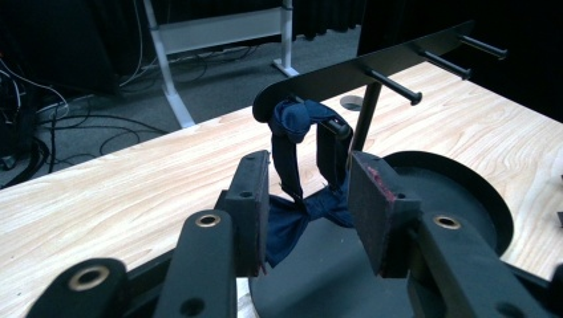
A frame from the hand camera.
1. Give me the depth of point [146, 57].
175.1 centimeters
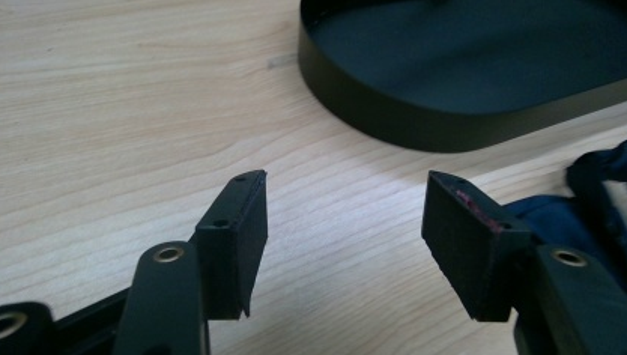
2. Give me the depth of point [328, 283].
12.9 centimeters
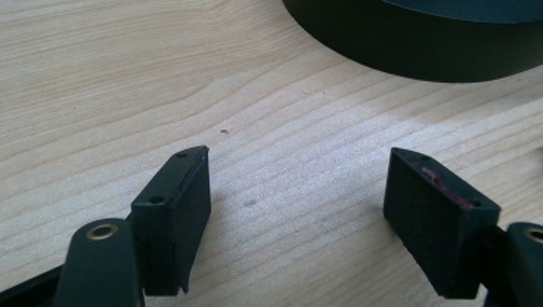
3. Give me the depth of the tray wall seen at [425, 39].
12.0 centimeters
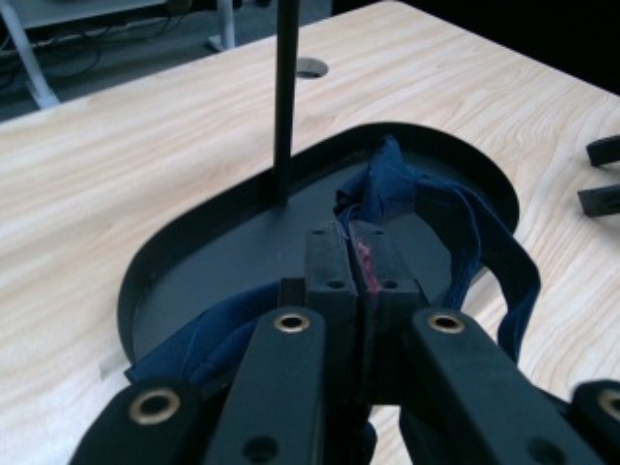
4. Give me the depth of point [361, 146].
36.7 centimeters
